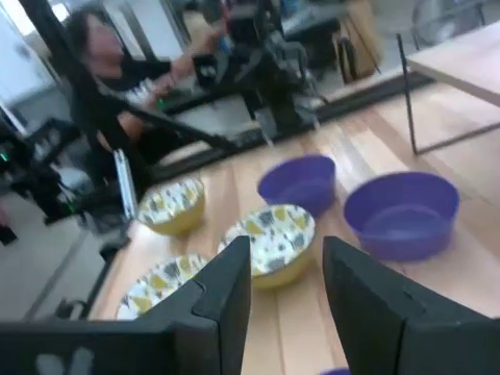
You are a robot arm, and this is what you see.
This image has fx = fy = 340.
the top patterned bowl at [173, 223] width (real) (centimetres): 11.7
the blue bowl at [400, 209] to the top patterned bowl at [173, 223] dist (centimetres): 32.7
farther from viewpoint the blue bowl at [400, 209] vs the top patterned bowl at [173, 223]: top patterned bowl
